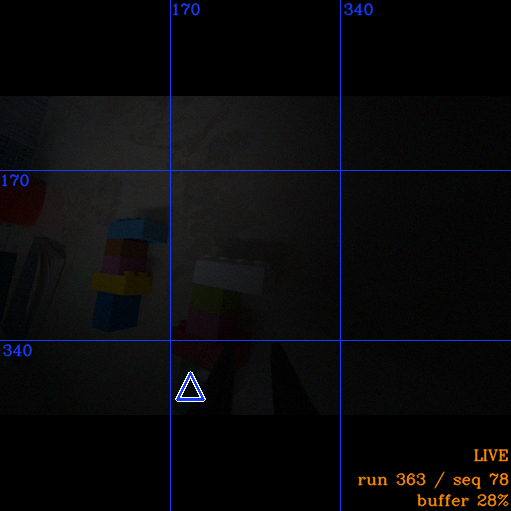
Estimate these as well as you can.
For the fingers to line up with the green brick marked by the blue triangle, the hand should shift 5 cm to the left.
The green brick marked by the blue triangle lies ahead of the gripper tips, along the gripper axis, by 2 cm.
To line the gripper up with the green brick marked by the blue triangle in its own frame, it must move 7 cm down.
